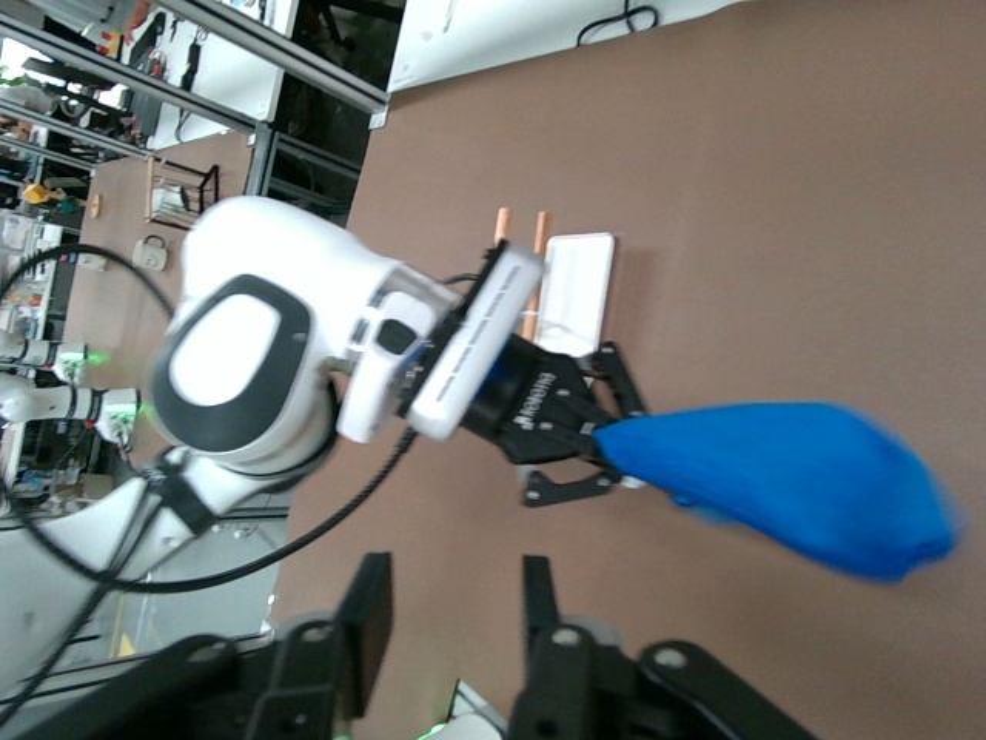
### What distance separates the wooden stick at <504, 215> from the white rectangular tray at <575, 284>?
~13.7 cm

